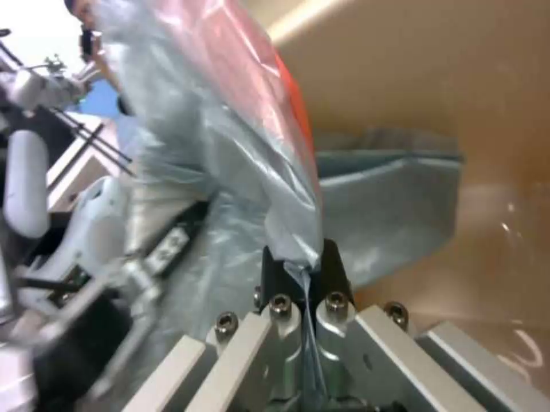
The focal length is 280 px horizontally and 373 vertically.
How much is the distance from pixel <91, 224> to pixel <15, 80>, in cm? -> 47
If I'm looking through this camera, how far away is pixel <91, 224>, in cm? -> 115
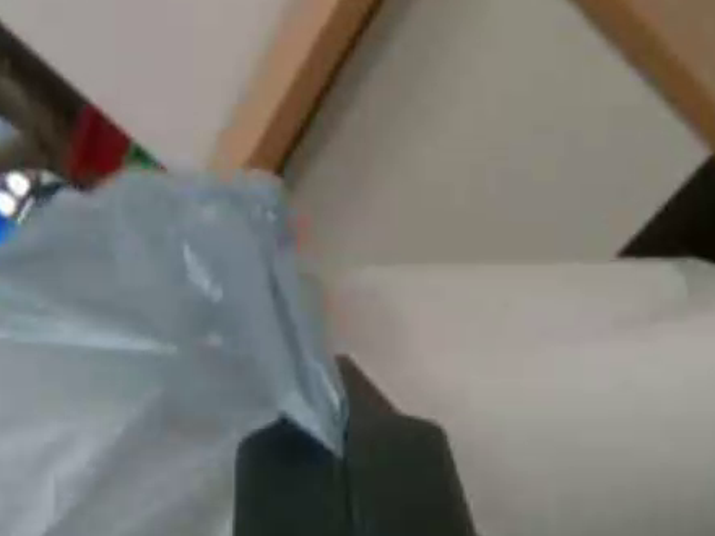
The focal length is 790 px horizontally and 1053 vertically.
How much is the distance from pixel <236, 10> to pixel <530, 25>, in cm? -> 41
If I'm looking through this camera, how far away is pixel <530, 25>, in cm? -> 36
